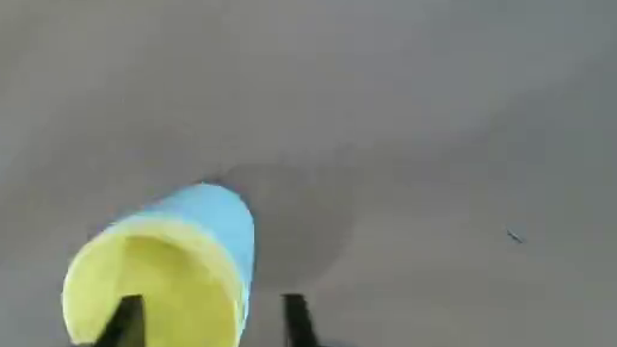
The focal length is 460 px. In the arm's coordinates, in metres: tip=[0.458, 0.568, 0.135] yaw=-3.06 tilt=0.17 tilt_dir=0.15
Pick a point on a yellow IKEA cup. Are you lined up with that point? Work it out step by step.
Yellow IKEA cup: at (180, 254)
Spot straight below the gripper: (217, 308)
Gap right in the image ≈ -0.013 m
Gap up in the image ≈ 0.018 m
Image right, in the arm's axes = (cos(yaw), sin(yaw)) = (cos(-3.06), sin(-3.06)) = (-0.997, -0.082)
Image up, in the arm's axes = (-sin(yaw), cos(yaw)) = (0.082, -0.997)
Move = gap right × image right + gap up × image up = -0.013 × (-0.997, -0.082) + 0.018 × (0.082, -0.997) = (0.014, -0.017) m
New position = tip + move = (0.458, 0.568) + (0.014, -0.017) = (0.472, 0.551) m
Distance to move = √(0.014² + (-0.017)²) = 0.022 m
Lined up (within 0.02 m)? 0.022 ≥ 0.02, so no
